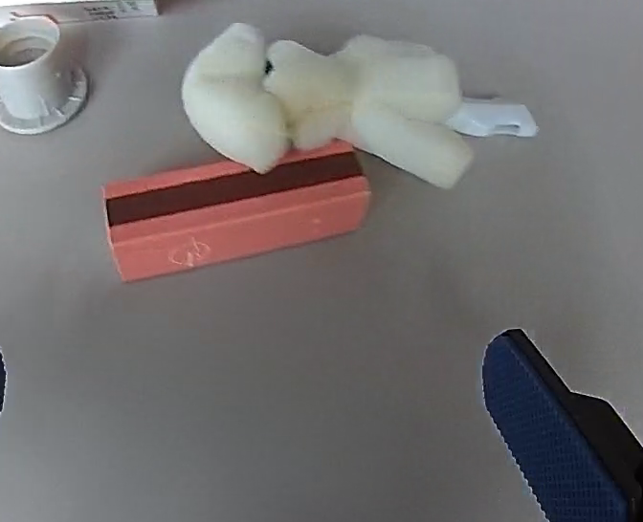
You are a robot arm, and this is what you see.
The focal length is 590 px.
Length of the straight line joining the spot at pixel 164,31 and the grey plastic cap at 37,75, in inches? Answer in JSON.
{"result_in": 2.3}
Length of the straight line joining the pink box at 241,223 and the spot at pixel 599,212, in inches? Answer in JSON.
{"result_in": 4.6}
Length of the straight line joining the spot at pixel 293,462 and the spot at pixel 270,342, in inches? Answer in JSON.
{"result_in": 1.2}
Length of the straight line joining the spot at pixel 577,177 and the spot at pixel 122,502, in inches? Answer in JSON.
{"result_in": 6.6}
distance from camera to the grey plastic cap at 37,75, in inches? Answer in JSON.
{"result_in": 5.9}
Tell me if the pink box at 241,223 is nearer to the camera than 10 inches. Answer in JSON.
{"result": true}
